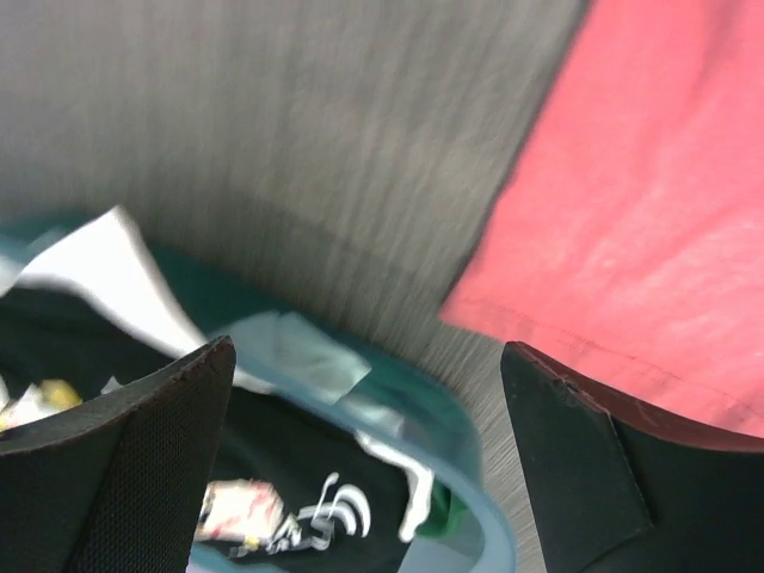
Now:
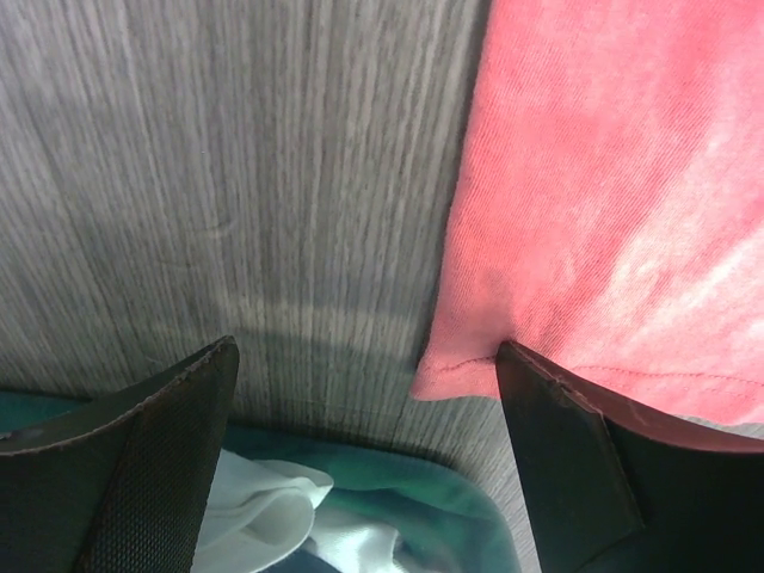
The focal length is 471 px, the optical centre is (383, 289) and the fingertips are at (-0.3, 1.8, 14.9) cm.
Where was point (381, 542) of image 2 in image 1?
[391, 420]
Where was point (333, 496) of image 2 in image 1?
[364, 380]
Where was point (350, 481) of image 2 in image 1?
[378, 375]
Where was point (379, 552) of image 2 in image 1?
[387, 425]
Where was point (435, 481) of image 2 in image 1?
[438, 397]
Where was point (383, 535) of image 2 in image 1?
[394, 417]
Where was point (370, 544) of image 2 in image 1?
[385, 419]
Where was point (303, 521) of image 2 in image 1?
[345, 385]
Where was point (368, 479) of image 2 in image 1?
[394, 378]
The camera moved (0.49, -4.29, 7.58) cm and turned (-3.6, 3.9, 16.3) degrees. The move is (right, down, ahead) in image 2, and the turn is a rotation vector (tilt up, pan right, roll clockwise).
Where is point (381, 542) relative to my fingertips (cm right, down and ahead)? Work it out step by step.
Match in image 1: (391, 420)
Lens distortion: small
Without the rotation = (391, 420) rotated by (3.6, -3.9, -16.3) degrees = (391, 386)
Disparity in y = 386 - 542 = -156 px
Pixels from centre = 386 - 289 = 97 px
Depth = (focal length * move down - pixels from centre * move ahead) / disparity = (471 * (-4.29) - 97 * 7.58) / (-156) = (-2020.59 - 735.26) / (-156) = -2755.85 / (-156) = 17.7 cm
Right of the camera = (x - centre x) * depth / focal length = (381 - 383) * 17.7 / 471 = -0.1 cm
Down from the camera = (y - centre y) * depth / focal length = (542 - 289) * 17.7 / 471 = 9.5 cm
Offset = (right, down, depth) - fingertips = (-0.1, 9.5, 17.7) - (-0.3, 1.8, 14.9) = (0.2, 7.7, 2.8) cm
Would closing now pinch that exact spot? no
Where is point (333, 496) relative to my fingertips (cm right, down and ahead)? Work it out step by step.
Match in image 1: (364, 380)
Lens distortion: small
Without the rotation = (364, 380) rotated by (3.6, -3.9, -16.3) degrees = (355, 356)
Disparity in y = 356 - 496 = -140 px
Pixels from centre = 356 - 289 = 67 px
Depth = (focal length * move down - pixels from centre * move ahead) / disparity = (471 * (-4.29) - 67 * 7.58) / (-140) = (-2020.59 - 507.86) / (-140) = -2528.45 / (-140) = 18.1 cm
Right of the camera = (x - centre x) * depth / focal length = (333 - 383) * 18.1 / 471 = -1.9 cm
Down from the camera = (y - centre y) * depth / focal length = (496 - 289) * 18.1 / 471 = 8.0 cm
Offset = (right, down, depth) - fingertips = (-1.9, 8.0, 18.1) - (-0.3, 1.8, 14.9) = (-1.6, 6.2, 3.2) cm
Would closing now pinch that exact spot? no
